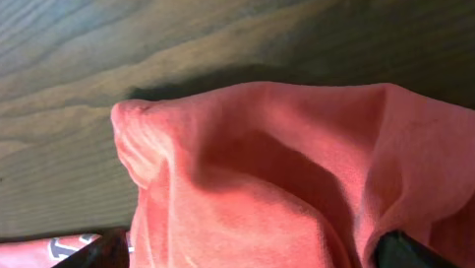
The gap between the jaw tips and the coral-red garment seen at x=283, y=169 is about 4 cm.
